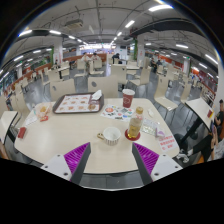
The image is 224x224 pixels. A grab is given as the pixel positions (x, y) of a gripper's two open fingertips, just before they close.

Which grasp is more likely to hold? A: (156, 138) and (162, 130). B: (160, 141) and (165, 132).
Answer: A

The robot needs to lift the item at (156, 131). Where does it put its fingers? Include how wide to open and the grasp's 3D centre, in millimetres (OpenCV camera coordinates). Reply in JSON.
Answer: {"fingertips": [[154, 129], [165, 137]], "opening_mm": 90, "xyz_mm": [286, 133, 460]}

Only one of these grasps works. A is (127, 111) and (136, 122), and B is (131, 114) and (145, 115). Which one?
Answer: B

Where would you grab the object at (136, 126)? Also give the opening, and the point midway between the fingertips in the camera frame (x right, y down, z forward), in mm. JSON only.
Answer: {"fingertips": [[128, 113], [147, 117]], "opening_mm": 83, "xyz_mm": [108, 16, 359]}

